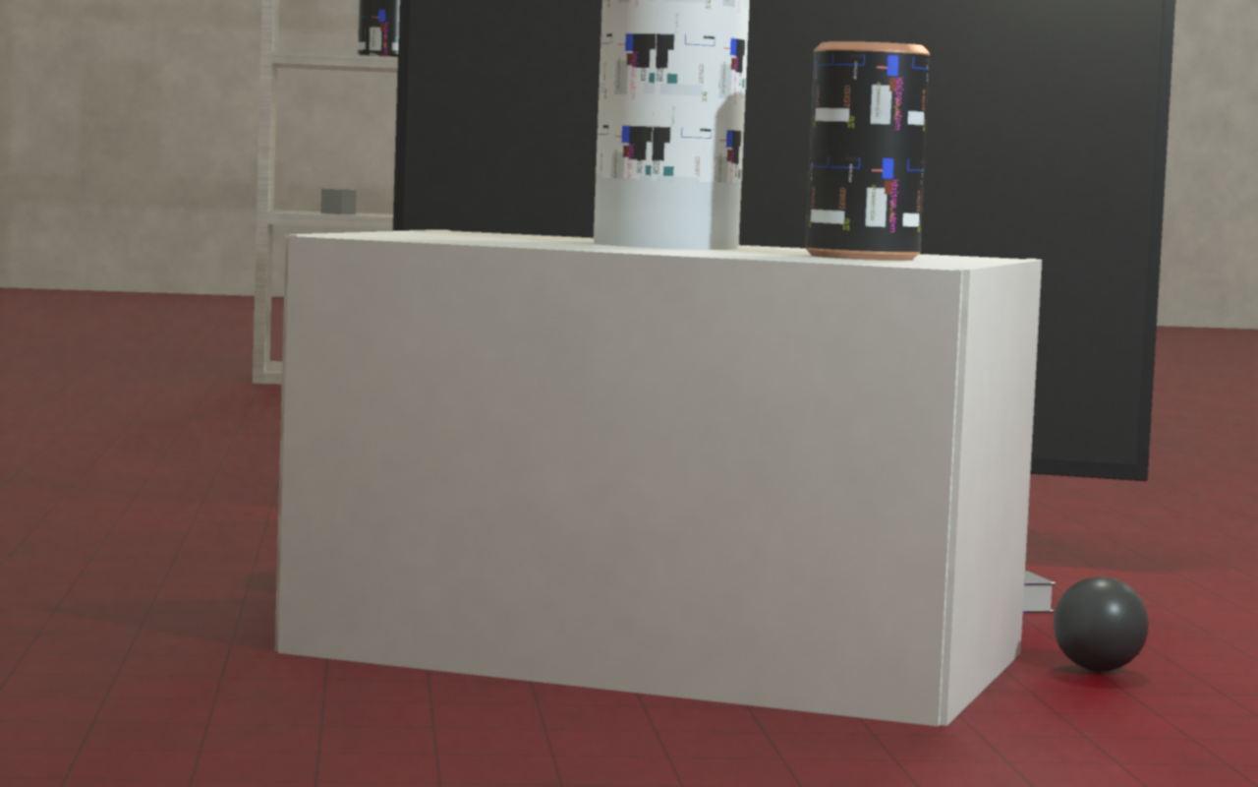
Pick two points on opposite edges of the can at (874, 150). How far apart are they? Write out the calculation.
Physical size ≈ 6.4 cm
Endpoints: (810, 148), (924, 153)
Size in the image = √((924 - 810)² + (153 - 148)²) = 114 px
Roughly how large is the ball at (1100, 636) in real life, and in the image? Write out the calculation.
Physical size ≈ 5.6 cm
Endpoints: (1100, 576), (1100, 671)
Size in the image = 671 - 576 = 95 px
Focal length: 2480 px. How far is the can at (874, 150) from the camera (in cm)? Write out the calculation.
Depth = focal length · physical size / size in the image = 2480 · 6.4 / 114 = 139.2 cm
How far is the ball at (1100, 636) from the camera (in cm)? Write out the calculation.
Depth = focal length · physical size / size in the image = 2480 · 5.6 / 95 = 146.2 cm
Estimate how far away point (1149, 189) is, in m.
1.849
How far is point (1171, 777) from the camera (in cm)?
123.2
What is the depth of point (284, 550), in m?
1.447
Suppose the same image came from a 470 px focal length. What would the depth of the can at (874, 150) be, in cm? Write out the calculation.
Depth = focal length · physical size / size in the image = 470 · 6.4 / 114 = 26.4 cm
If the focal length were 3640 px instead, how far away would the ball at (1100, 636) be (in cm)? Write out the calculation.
Depth = focal length · physical size / size in the image = 3640 · 5.6 / 95 = 214.6 cm
